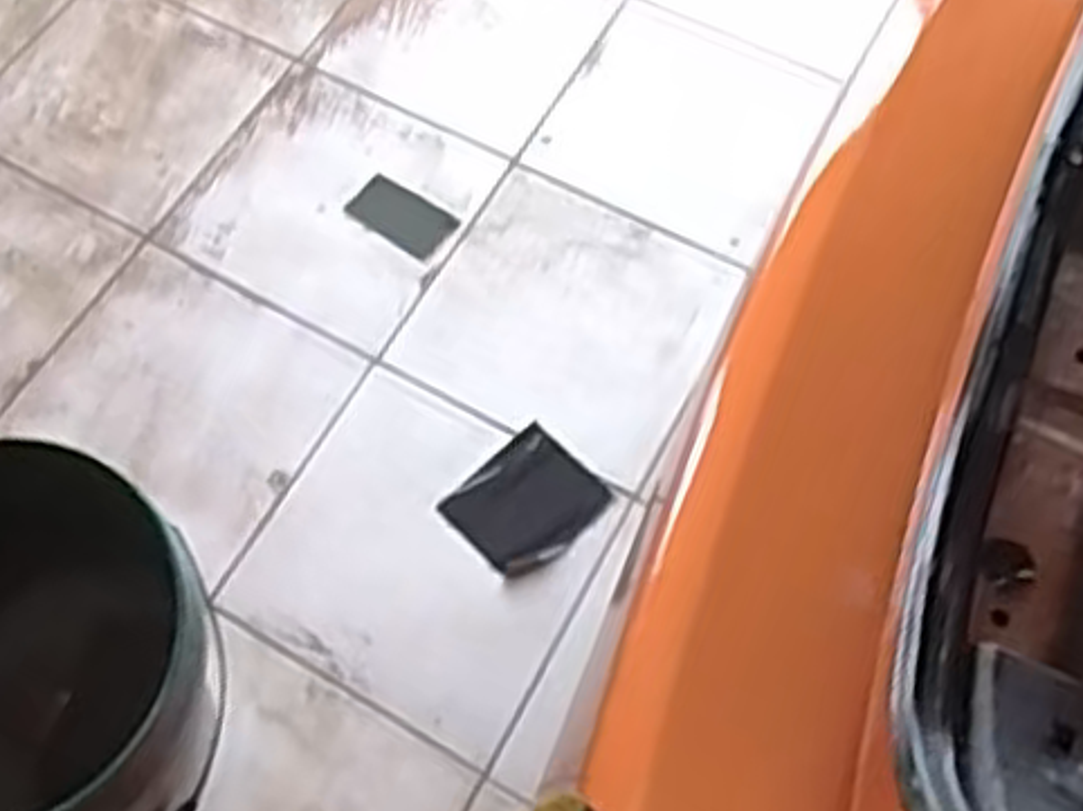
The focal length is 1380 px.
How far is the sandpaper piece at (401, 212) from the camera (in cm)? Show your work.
Opposite edges: (358, 190), (444, 244)
Real span ~ 11.5 cm
Span in the image = sqrt((444 - 358)**2 + (244 - 190)**2) = 102 px
Depth = focal length * real span / span in the image = 1380 * 11.5 / 102 = 155.6 cm
